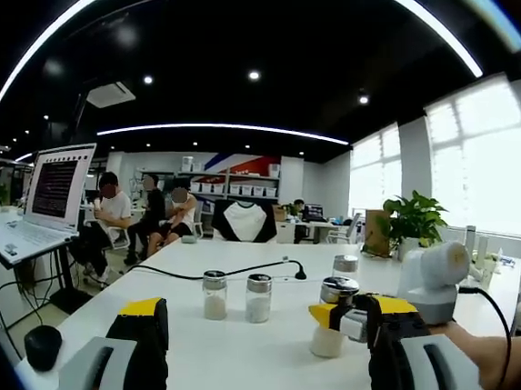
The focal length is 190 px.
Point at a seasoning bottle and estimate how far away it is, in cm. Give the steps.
Location: (259, 284)
Edges: (245, 297), (270, 299)
Size in pixels = √((270 − 245)² + (299 − 297)²) = 25 px
True size ≈ 4.4 cm
Distance = focal length × true size / size in pixels = 190 × 4.4 / 25 = 33.4 cm
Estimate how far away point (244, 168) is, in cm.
520.5
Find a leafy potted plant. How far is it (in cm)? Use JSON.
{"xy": [415, 218], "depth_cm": 70.5}
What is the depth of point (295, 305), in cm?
39.4
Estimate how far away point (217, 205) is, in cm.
128.5
